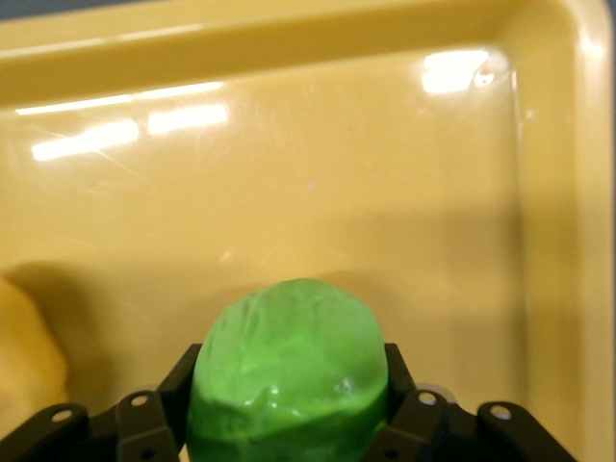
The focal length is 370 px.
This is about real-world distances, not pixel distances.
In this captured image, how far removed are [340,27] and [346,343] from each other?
12.7 centimetres

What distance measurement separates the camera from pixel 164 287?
19.2 cm

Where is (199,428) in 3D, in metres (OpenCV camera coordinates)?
(-0.033, 0.058, 0.110)

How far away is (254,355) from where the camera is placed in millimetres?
114

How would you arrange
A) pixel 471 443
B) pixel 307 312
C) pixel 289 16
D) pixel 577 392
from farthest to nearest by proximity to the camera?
1. pixel 577 392
2. pixel 289 16
3. pixel 307 312
4. pixel 471 443

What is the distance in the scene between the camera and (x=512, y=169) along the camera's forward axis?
181 millimetres

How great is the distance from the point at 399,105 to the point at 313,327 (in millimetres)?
116

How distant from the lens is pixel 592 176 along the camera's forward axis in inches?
6.12

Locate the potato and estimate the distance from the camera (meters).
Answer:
[24,347], 0.166 meters

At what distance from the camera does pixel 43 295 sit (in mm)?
193

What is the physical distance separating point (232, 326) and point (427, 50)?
150 mm

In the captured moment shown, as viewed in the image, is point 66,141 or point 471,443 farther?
point 66,141

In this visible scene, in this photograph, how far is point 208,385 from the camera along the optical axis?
0.113 m

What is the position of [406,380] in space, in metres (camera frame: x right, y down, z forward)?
(0.032, 0.049, 0.124)

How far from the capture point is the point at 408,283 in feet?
0.627

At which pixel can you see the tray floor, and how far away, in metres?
(318,192), 0.185 metres

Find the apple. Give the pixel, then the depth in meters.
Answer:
(287, 370), 0.110 meters

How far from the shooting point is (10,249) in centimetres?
18.9

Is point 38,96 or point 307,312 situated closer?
point 307,312

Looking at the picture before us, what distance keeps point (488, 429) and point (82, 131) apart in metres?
0.206
